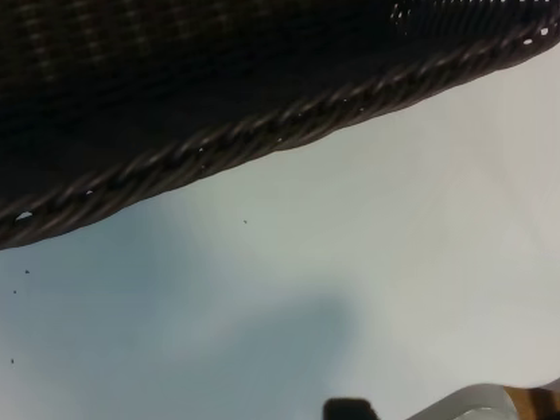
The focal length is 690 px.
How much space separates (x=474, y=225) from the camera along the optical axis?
1.351ft

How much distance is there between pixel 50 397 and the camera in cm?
31.1

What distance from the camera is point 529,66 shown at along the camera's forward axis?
429 millimetres

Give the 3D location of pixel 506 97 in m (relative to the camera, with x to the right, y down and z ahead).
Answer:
(0.133, -0.066, 0.422)

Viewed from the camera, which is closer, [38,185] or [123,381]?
[38,185]

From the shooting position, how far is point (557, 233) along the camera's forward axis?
438 mm

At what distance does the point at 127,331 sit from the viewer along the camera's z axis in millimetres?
325

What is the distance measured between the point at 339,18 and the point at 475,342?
0.200 m

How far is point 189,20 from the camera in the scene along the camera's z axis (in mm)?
324

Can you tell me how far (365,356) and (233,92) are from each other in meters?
0.164

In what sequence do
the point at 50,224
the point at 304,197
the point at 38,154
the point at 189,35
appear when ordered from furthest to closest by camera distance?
1. the point at 304,197
2. the point at 189,35
3. the point at 38,154
4. the point at 50,224

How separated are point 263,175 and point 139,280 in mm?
82

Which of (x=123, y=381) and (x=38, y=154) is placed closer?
(x=38, y=154)

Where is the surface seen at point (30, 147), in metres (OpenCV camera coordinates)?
(-0.106, -0.026, 0.291)

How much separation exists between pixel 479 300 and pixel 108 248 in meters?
0.219

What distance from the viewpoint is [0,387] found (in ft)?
0.990

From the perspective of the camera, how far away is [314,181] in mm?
368

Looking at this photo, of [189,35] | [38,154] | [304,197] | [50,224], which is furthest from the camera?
[304,197]

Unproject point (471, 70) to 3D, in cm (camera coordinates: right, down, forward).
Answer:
(7.9, -5.8, 29.4)

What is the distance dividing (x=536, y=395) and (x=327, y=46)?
0.815 ft

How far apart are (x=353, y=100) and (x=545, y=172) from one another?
213 millimetres

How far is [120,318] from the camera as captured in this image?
324 millimetres
